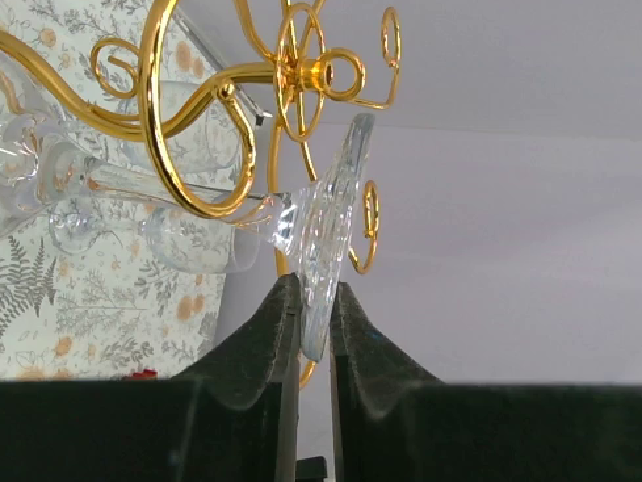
Estimate depth: the spot at (406, 34). Give it in millimeters.
661 mm.
Camera distance of the spot at (303, 399) in millimeters?
855 mm.
Please verify whether the lens is less than 300 mm from the spot at (546, 307). (Y/N)
N.
